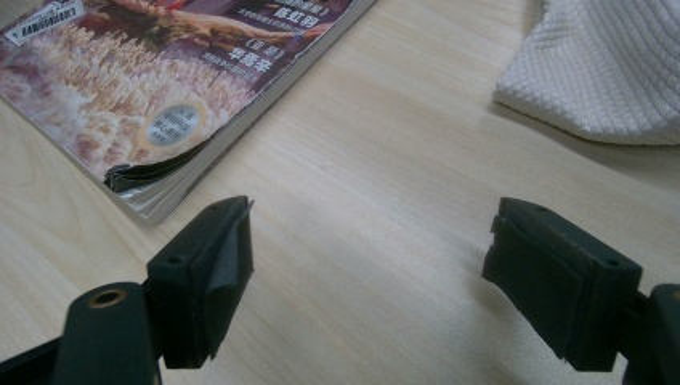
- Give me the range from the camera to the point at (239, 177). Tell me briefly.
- It's roughly 5.6 inches from the lens.
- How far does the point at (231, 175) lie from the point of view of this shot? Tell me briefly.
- Approximately 5.6 inches.
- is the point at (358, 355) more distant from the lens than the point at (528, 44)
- no
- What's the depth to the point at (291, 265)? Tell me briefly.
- About 4.8 inches from the camera.
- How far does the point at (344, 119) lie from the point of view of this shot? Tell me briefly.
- 5.8 inches or so.
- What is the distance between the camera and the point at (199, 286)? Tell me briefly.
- It's roughly 2.5 inches from the lens.
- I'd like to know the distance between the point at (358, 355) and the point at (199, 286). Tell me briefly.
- It comes to 2.6 inches.
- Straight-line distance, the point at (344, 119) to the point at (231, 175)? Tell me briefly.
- Roughly 2.0 inches.
